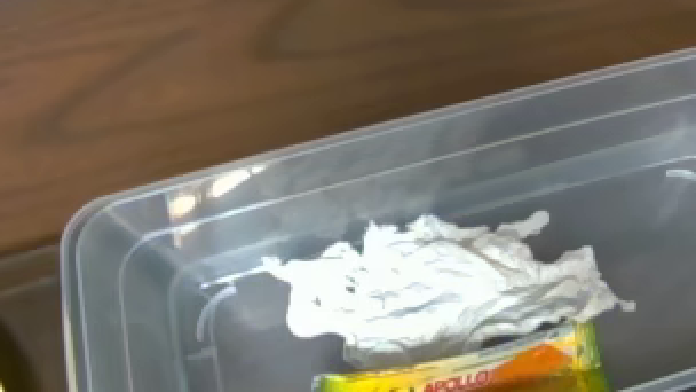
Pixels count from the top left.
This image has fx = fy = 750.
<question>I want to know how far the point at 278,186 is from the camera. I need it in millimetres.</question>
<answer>330 mm</answer>
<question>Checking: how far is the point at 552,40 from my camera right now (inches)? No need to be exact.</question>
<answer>17 in</answer>
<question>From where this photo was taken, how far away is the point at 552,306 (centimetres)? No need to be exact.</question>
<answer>34 cm</answer>
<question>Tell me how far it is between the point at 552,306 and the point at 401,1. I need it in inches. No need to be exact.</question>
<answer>9 in</answer>
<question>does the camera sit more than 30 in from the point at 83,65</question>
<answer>no</answer>
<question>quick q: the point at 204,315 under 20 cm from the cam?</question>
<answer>no</answer>
